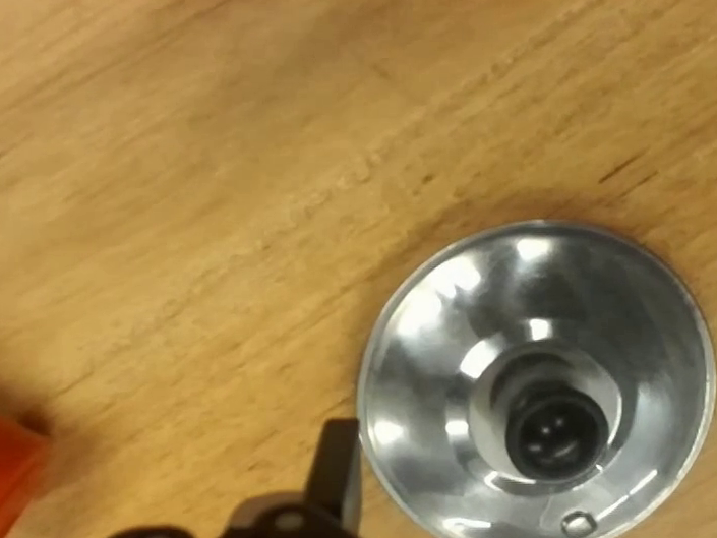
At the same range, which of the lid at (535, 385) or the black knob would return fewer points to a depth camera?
The black knob

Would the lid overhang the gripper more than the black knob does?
Yes

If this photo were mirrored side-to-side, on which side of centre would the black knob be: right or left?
Left

